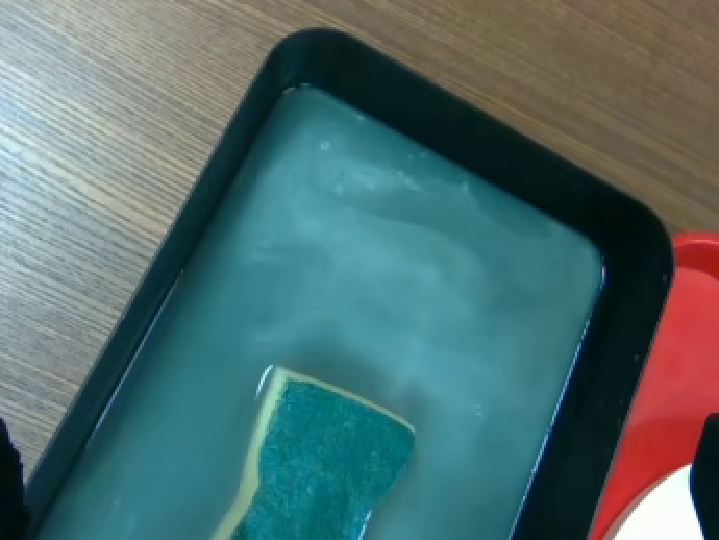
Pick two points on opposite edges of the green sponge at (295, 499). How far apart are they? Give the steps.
Physical size ≈ 4.7 cm
Edges: (243, 479), (363, 525)
Apparent size = sqrt((363 - 243)^2 + (525 - 479)^2) = 129 px
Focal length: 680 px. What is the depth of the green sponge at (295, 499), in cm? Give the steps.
Depth = focal length * physical size / apparent size = 680 * 4.7 / 129 = 24.8 cm
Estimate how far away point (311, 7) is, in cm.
31.2
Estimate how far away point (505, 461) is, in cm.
28.4
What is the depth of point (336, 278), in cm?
28.4
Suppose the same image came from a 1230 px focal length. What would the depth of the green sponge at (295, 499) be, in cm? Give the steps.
Depth = focal length * physical size / apparent size = 1230 * 4.7 / 129 = 44.8 cm
